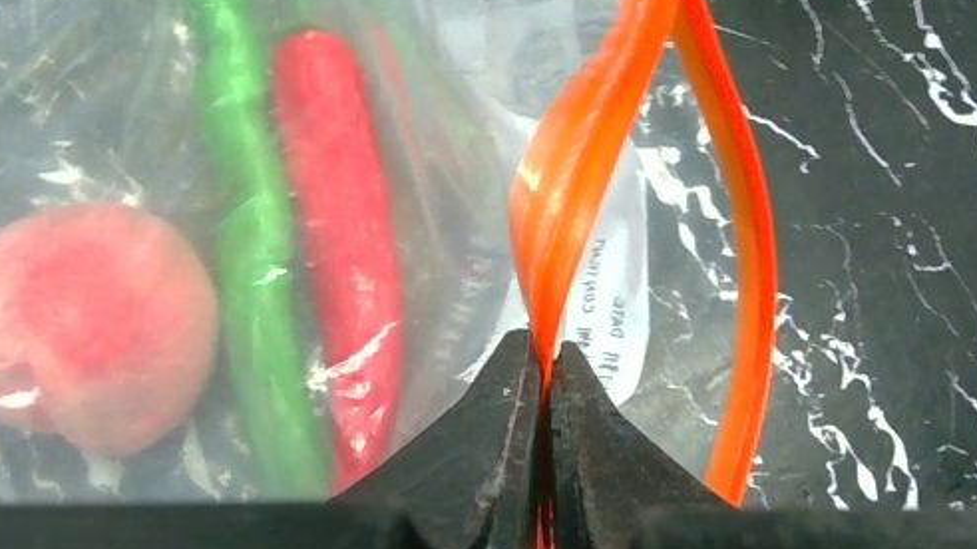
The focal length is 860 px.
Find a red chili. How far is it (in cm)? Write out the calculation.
Position in the image: (339, 182)
Opposite edges: (306, 262), (394, 248)
Apparent size = sqrt((394 - 306)^2 + (262 - 248)^2) = 89 px
Real size: about 3.0 cm
Distance from the camera = focal length * real size / apparent size = 860 * 3.0 / 89 = 29.0 cm
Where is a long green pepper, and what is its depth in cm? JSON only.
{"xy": [257, 245], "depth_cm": 29.2}
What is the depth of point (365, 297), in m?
0.295
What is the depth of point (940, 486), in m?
0.345
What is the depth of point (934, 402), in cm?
34.9
